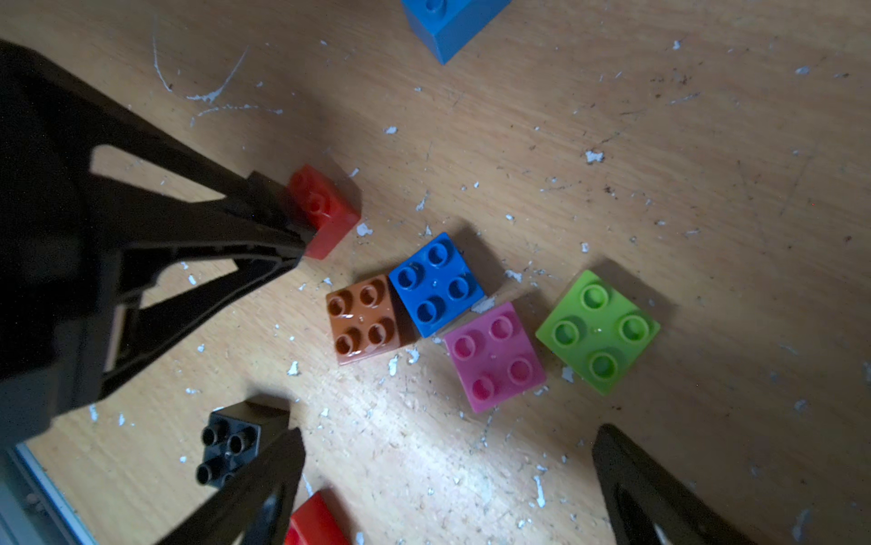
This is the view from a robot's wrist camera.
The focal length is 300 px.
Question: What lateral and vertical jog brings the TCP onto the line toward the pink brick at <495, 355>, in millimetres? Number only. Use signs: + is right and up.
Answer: (+21, +5)

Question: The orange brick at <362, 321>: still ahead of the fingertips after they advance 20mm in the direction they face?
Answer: yes

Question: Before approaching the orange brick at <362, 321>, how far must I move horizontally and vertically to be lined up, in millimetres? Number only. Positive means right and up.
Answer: (-36, +8)

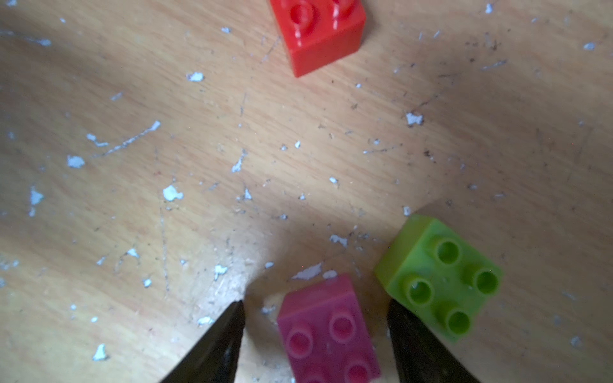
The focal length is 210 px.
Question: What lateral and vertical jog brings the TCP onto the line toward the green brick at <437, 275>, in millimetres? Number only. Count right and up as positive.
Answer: (+47, +26)

